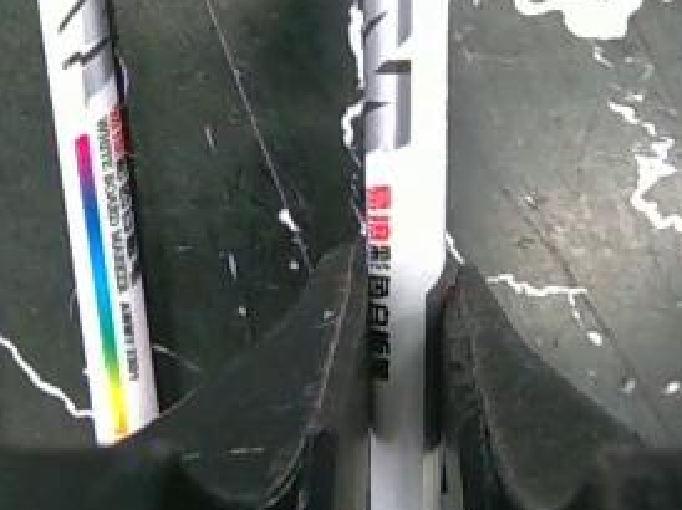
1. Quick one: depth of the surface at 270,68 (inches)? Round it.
About 6 inches.
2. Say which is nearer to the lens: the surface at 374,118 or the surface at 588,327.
The surface at 374,118.
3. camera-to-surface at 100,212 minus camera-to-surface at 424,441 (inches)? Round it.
About 1 inch.
